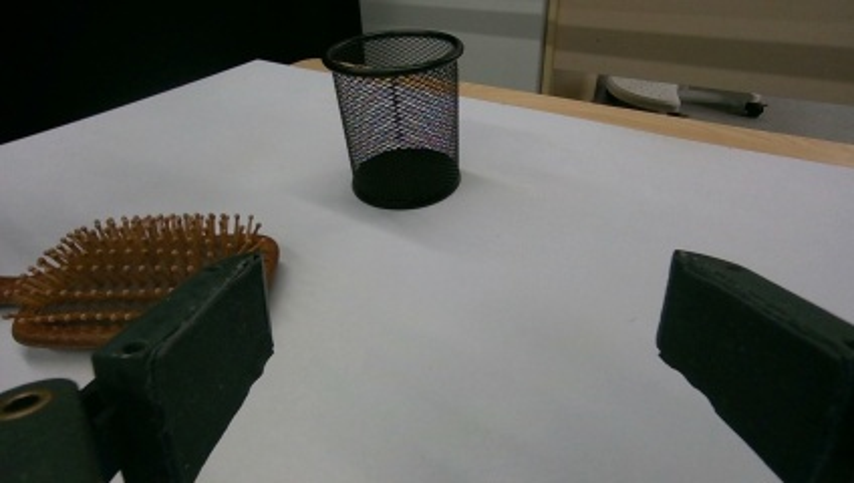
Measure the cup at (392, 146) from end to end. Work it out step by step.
True size ≈ 12.6 cm
Edge pixels: (392, 31), (392, 208)
Apparent size = 208 - 31 = 177 px
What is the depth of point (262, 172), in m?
0.366
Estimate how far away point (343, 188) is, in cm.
33.5
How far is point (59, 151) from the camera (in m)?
0.426
